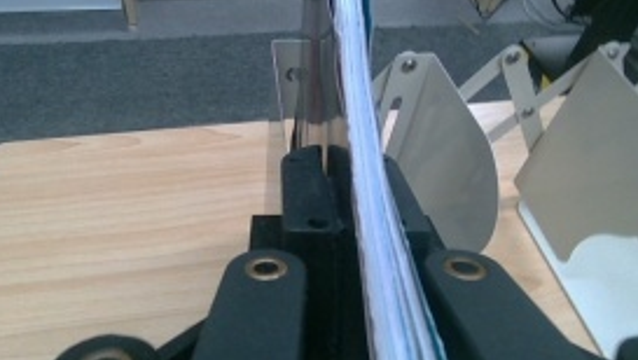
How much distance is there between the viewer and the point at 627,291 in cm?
39.0

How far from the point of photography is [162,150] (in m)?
0.421

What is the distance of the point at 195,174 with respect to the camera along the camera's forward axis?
410 mm

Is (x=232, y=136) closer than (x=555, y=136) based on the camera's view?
No

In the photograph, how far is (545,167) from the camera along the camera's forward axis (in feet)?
1.244

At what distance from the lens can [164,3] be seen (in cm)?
162.2

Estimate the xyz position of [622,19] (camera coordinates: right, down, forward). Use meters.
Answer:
(0.875, -0.464, 1.506)

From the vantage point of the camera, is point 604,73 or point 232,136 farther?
point 232,136

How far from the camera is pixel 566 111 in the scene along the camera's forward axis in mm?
350

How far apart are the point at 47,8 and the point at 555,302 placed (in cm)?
156.5

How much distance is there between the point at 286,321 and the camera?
63 mm

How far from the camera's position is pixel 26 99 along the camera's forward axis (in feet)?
4.239

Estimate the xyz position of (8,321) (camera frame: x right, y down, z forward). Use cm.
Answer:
(-20.2, 9.2, 31.7)

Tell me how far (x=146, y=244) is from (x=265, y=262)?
0.315 m

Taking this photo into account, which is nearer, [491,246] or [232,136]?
[491,246]

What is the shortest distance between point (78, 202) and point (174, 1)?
142.8 cm

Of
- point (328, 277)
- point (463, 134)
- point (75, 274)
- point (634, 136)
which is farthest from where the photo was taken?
point (75, 274)

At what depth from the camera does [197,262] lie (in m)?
0.360

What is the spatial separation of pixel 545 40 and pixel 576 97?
154.4cm

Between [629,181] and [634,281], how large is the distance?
0.127m

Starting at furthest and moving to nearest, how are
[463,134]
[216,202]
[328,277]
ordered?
1. [216,202]
2. [463,134]
3. [328,277]

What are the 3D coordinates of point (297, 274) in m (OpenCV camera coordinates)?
(-0.003, 0.013, 0.072)

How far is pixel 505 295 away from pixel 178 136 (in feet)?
1.298
